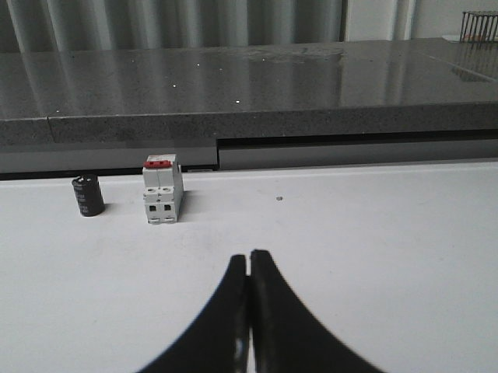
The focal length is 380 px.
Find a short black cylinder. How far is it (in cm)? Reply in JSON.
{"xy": [87, 188], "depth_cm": 47.0}
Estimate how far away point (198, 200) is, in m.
0.511
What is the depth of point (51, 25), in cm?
101.2
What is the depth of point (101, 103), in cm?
58.4
